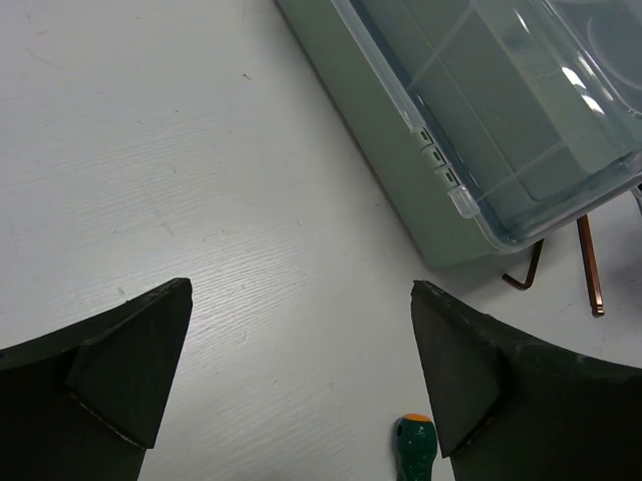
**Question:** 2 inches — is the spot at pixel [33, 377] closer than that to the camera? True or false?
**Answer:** false

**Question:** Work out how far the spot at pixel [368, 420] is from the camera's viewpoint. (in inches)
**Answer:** 13.2

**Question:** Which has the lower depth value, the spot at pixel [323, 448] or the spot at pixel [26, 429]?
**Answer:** spot at pixel [26, 429]

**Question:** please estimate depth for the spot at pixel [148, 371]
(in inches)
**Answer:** 4.5

